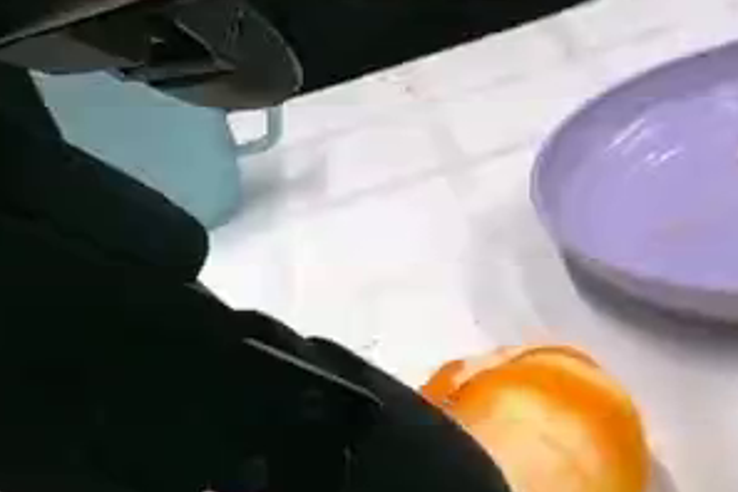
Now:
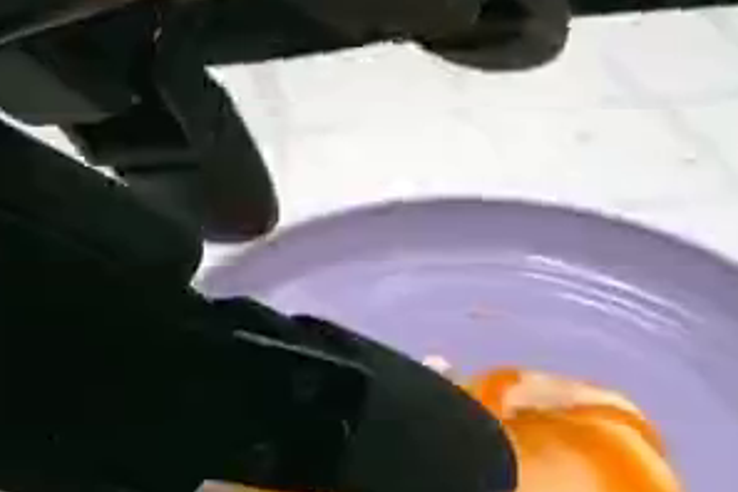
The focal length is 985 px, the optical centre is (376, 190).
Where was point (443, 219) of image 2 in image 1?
[735, 58]
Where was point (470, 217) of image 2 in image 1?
out of view
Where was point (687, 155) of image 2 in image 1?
out of view
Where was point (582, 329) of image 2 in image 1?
out of view
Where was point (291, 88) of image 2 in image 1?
[575, 27]
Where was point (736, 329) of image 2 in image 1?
out of view
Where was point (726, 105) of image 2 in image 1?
out of view
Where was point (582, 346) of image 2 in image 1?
out of view
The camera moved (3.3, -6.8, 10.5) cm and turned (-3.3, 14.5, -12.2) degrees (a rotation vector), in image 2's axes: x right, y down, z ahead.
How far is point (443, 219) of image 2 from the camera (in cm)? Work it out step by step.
In image 1: (735, 58)
Lens distortion: small
Corrected for the turn = (735, 58) rotated by (3.3, -14.5, 12.2) degrees = (499, 59)
Disparity in y = 59 - 219 = -160 px
Pixels from centre = 59 - 190 = -131 px
Depth = (focal length * move down - pixels from centre * move ahead) / disparity = (985 * (-6.8) - (-131) * 10.5) / (-160) = (-6698 - (-1375.5)) / (-160) = -5322.5 / (-160) = 33.3 cm
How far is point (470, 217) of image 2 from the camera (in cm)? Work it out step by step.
In image 1: out of view, so can't triangulate
Estimated depth ≈ 33.5 cm
